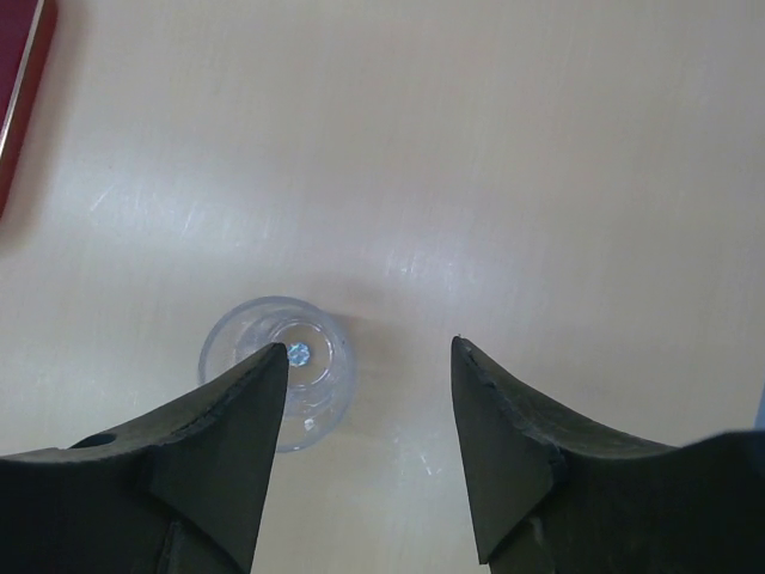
Is the dark red tray @ 28,20 to your left, gripper-wise? Return JSON.
Answer: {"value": true}
how far ahead of the gripper tips is the dark red tray @ 28,20 along its axis
Use millimetres. Return JSON.
Answer: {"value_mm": 196}
